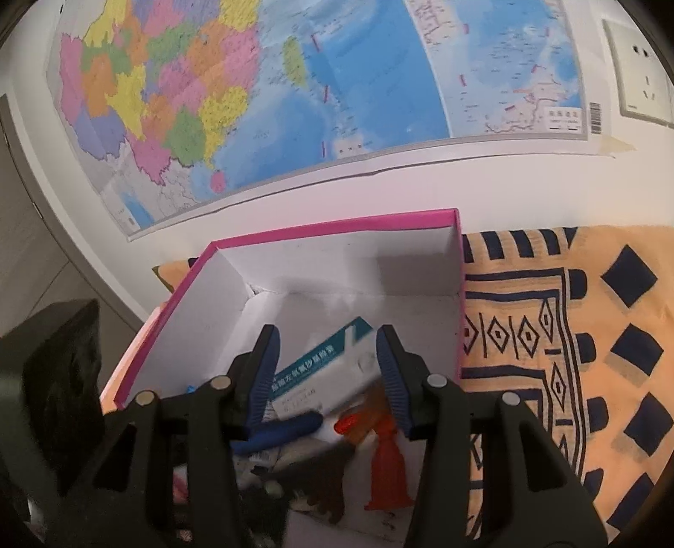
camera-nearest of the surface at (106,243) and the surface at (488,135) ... surface at (488,135)
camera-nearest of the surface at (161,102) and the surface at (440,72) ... surface at (440,72)
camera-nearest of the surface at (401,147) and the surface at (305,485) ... surface at (305,485)
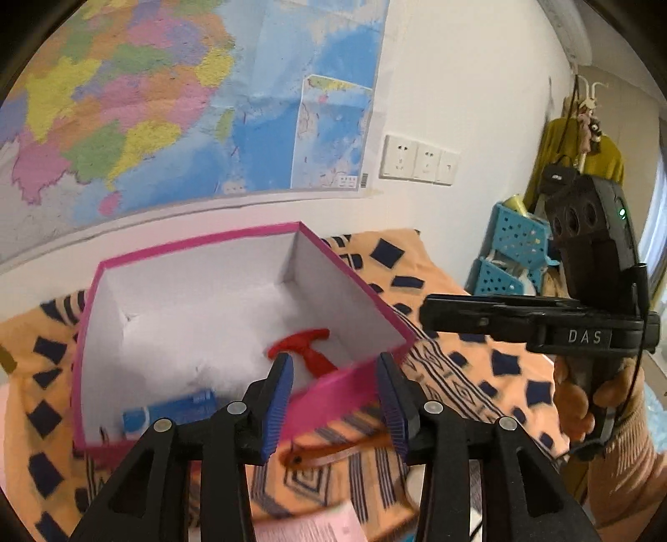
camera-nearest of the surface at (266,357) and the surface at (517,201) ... surface at (266,357)
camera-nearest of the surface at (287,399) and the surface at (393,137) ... surface at (287,399)
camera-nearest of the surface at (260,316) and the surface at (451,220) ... surface at (260,316)
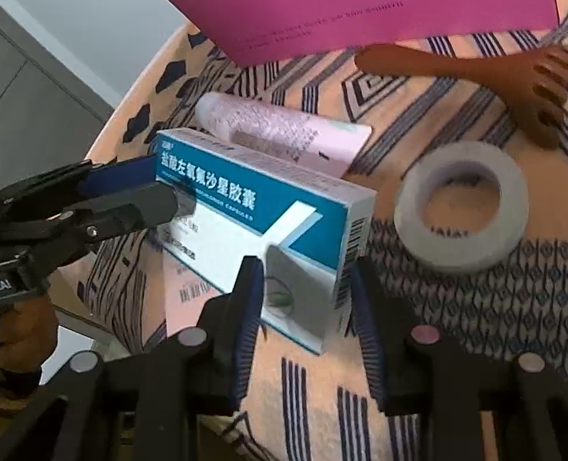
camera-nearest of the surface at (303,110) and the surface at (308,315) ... surface at (308,315)
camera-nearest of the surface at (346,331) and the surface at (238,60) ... surface at (346,331)
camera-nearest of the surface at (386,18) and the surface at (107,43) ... surface at (386,18)
